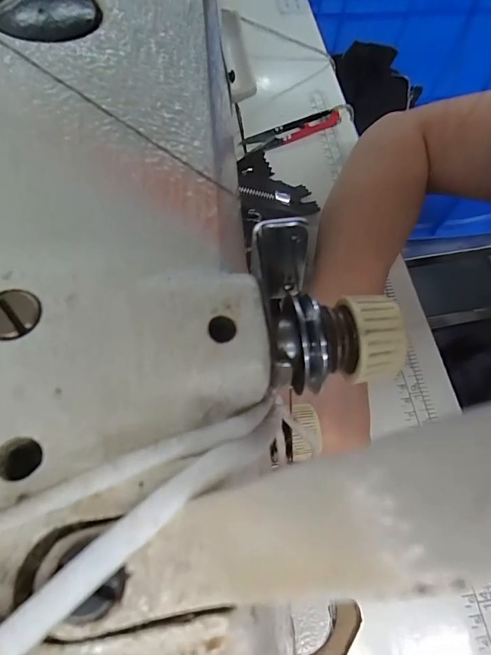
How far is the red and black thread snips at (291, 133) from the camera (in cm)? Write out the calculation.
Edges: (243, 149), (340, 115)
Physical span ≈ 9.7 cm
Span in pixels = √((340 − 243)² + (149 − 115)²) = 103 px
Focal length ≈ 390 px
Distance = focal length × physical span / span in pixels = 390 × 9.7 / 103 = 36.7 cm
